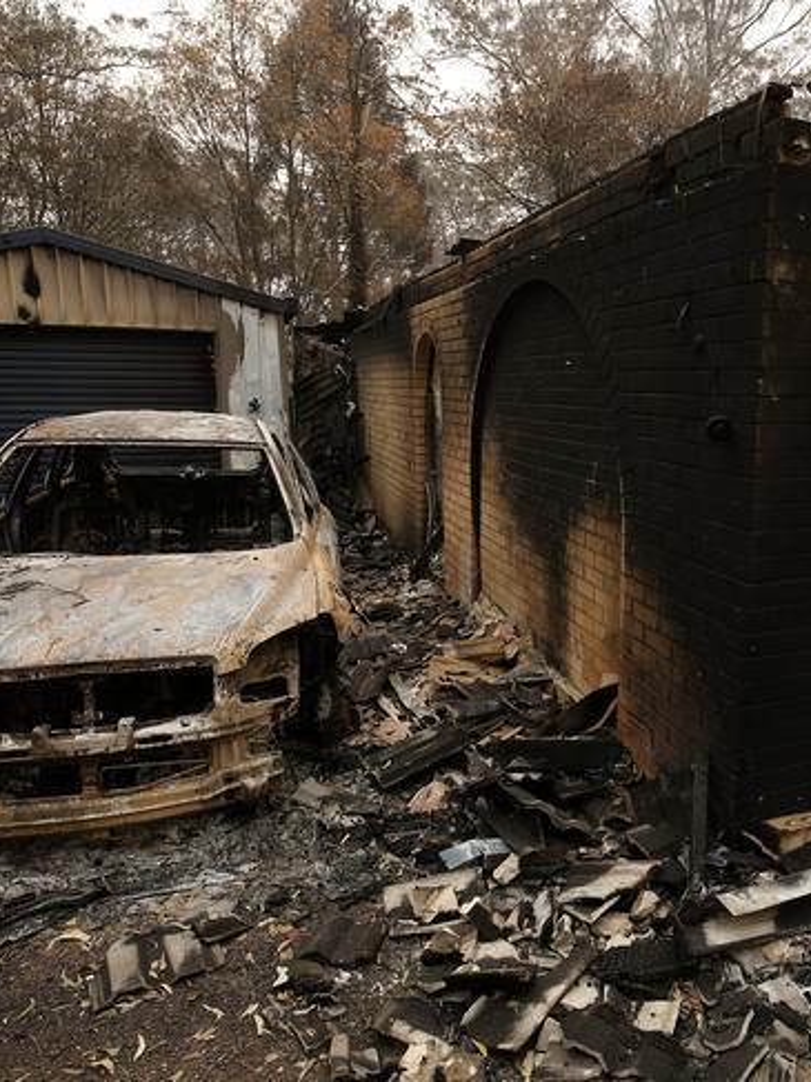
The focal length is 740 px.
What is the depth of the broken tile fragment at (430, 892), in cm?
299.0
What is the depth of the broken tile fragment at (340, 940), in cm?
273.2
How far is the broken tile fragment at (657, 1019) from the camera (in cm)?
238.7
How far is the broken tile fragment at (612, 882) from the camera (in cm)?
294.1
